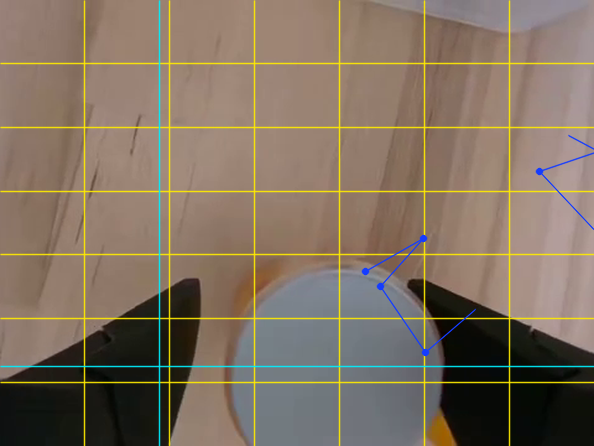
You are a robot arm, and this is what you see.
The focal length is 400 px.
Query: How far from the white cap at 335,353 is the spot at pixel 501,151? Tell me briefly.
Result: Roughly 125 millimetres in a straight line.
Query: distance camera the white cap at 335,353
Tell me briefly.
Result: It's about 81 millimetres away.
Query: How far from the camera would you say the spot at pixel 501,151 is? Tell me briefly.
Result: 165 millimetres from the camera.
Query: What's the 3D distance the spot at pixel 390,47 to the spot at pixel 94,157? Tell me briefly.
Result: Around 117 millimetres, point to point.
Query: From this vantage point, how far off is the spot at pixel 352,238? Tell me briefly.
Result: The spot at pixel 352,238 sits about 154 millimetres away.
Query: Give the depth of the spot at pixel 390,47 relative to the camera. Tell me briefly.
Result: I'd estimate 157 millimetres.
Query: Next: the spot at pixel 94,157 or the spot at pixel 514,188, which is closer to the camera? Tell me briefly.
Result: The spot at pixel 94,157.
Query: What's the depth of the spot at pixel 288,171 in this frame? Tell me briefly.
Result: It's about 149 millimetres away.
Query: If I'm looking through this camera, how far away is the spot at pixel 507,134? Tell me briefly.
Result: It's 166 millimetres away.
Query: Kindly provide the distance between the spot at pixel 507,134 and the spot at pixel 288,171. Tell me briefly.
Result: It's about 91 millimetres.
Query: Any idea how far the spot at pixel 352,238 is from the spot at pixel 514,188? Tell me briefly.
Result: Estimated: 71 millimetres.
